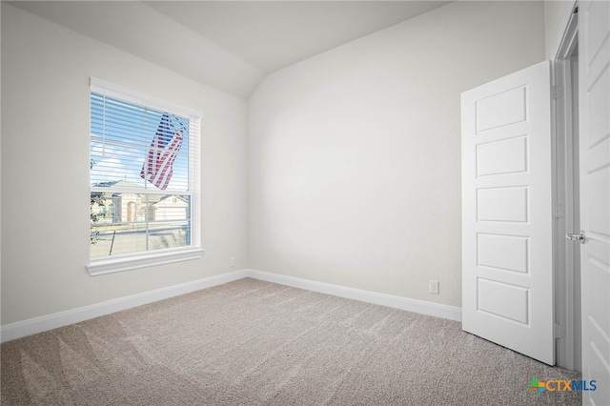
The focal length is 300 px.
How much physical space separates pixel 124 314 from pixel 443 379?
117 inches

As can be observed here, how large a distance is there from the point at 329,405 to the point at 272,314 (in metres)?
1.48

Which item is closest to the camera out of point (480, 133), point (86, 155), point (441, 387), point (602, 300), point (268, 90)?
point (602, 300)

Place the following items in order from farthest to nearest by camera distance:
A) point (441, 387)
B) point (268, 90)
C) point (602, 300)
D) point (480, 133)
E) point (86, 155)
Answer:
1. point (268, 90)
2. point (86, 155)
3. point (480, 133)
4. point (441, 387)
5. point (602, 300)

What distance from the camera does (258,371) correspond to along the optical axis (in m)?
1.98

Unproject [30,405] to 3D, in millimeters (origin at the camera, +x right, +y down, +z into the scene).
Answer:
(-1517, 1117, 1630)

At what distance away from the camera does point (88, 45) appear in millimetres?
2980

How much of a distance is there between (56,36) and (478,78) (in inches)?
156

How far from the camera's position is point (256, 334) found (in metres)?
2.55

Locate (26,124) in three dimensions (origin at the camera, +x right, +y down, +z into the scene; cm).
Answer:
(-243, -69, 258)

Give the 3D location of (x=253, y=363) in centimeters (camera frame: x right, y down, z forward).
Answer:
(-37, 113, 208)

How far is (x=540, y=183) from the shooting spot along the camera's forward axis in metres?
2.09

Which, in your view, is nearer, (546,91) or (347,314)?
(546,91)

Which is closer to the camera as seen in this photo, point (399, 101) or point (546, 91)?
point (546, 91)

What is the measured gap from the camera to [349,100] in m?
3.58

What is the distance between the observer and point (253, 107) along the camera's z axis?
4.61 metres

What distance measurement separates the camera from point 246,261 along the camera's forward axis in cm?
465

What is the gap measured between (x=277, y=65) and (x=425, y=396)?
13.4ft

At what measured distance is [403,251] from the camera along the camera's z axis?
316 cm

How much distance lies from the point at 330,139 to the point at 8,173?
314 centimetres

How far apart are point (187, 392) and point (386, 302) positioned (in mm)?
2184

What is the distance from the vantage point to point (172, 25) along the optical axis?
126 inches

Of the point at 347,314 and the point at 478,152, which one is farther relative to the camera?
the point at 347,314
